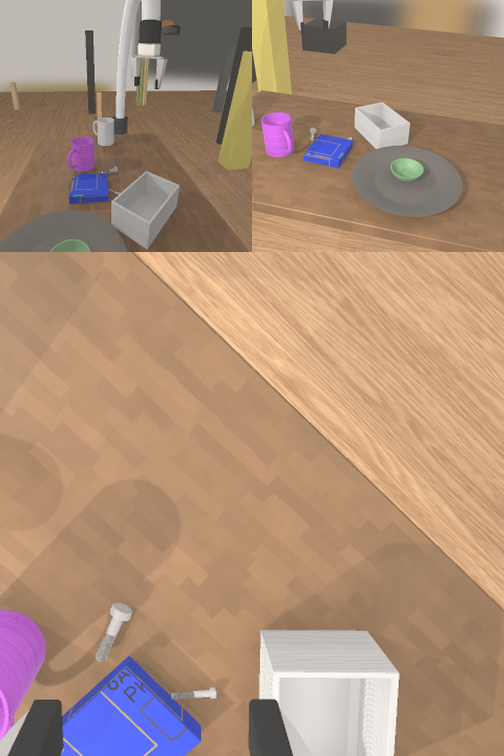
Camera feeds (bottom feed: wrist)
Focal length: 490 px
Measure the sideways offset of the box from the jaws. Answer: The off-center distance of the box from the gripper centerline is 3.9 cm left.
Measure the sideways offset of the bolt at (113,629) from the jaws. Answer: The off-center distance of the bolt at (113,629) from the gripper centerline is 5.3 cm left.
Measure the sideways offset of the bin from the jaws. Answer: The off-center distance of the bin from the gripper centerline is 14.4 cm right.
How far ahead of your fingertips is the bolt at (113,629), counting only the way the gripper faces? Answer: Projected onto the approach axis, the distance from the fingertips to the bolt at (113,629) comes to 25.7 cm.
How far in front of the end effector tip, along its axis, is the box? Answer: The forward distance from the fingertips along the gripper's axis to the box is 24.7 cm.
